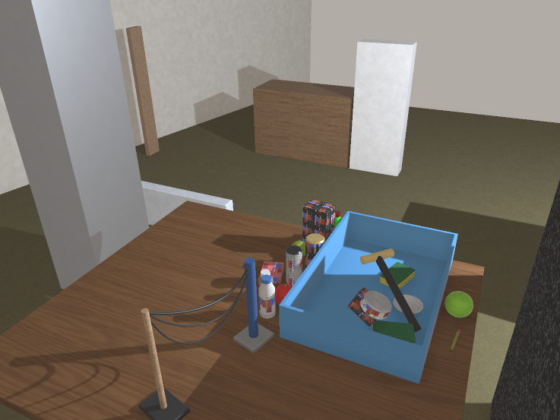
- the sponge at (400,274) distance from the point at (250,346): 57 centimeters
- the box at (274,270) distance from lens: 159 centimeters
- closest to lens, the bottle at (267,298) or the point at (416,351): the point at (416,351)
- true distance the bottle at (267,298) to the point at (366,324): 31 centimeters
